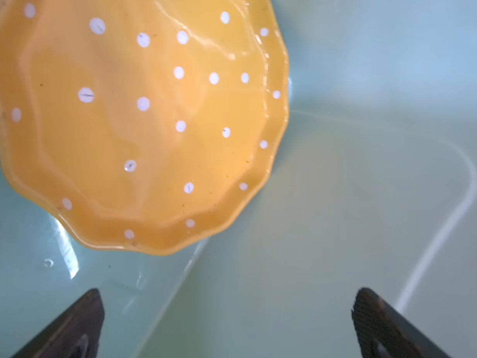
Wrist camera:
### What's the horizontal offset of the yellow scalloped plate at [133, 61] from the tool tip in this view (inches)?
Looks like 2.2 in to the left.

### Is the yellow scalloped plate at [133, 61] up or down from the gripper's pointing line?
Shift up.

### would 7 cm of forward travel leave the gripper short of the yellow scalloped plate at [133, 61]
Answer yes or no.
yes

